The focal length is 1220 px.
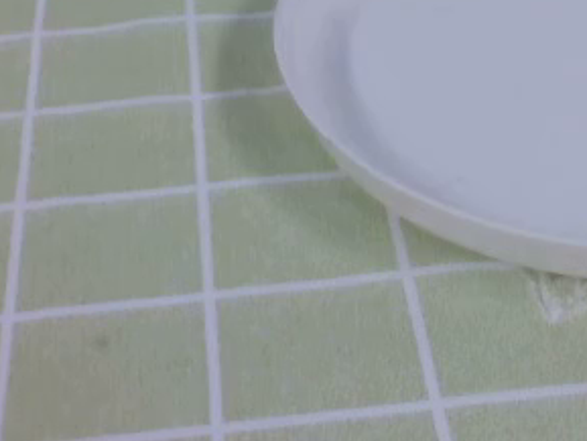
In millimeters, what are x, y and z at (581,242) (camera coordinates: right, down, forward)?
(64, 5, 273)

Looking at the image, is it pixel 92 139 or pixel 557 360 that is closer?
pixel 557 360

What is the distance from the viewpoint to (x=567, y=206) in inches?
12.17

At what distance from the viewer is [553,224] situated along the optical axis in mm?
304

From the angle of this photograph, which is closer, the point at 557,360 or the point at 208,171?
the point at 557,360

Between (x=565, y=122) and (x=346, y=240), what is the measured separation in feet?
0.237

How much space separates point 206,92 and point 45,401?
0.115 metres

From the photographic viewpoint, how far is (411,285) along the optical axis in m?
0.295

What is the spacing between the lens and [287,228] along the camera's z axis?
31.3 cm

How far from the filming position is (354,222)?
0.313 meters

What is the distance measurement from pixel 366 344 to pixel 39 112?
13.0cm

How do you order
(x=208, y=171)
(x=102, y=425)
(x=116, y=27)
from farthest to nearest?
(x=116, y=27)
(x=208, y=171)
(x=102, y=425)

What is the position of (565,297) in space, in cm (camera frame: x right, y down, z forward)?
(6.4, 1.8, 28.9)

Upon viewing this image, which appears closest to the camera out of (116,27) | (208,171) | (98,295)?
(98,295)

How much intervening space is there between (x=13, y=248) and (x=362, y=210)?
90 millimetres

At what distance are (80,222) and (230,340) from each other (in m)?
0.059

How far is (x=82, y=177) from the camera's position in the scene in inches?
13.09

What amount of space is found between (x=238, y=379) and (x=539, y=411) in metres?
0.067

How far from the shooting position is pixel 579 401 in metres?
0.267

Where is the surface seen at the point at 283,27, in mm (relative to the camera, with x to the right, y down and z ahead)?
(-3, -55, 345)

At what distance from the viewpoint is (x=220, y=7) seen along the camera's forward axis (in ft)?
1.273

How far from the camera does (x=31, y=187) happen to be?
13.01 inches

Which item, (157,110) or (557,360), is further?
(157,110)
